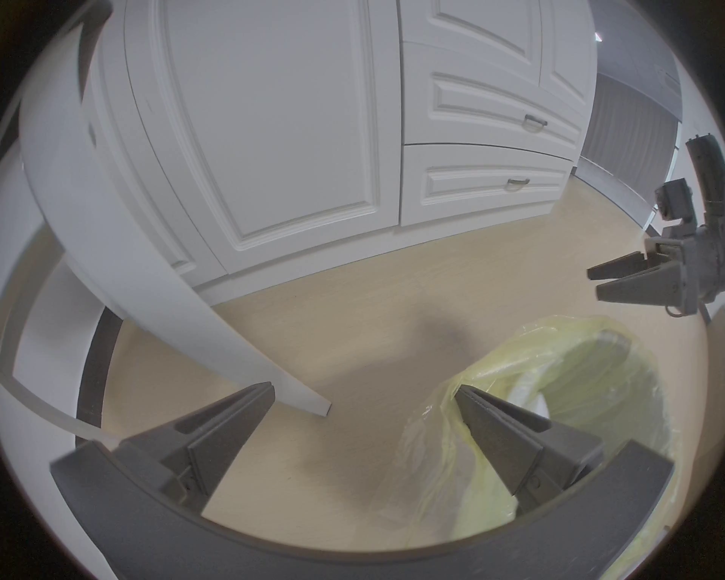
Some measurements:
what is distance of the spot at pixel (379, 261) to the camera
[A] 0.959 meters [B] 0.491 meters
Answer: B
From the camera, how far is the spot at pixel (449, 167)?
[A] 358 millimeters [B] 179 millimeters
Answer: A
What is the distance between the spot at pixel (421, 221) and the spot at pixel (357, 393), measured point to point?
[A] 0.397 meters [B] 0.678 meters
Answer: A
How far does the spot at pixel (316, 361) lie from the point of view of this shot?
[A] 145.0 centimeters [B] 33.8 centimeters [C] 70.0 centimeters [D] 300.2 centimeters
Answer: B
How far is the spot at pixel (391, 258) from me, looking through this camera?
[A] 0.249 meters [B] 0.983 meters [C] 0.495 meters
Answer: C
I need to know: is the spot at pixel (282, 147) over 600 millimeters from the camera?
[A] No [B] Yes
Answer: A
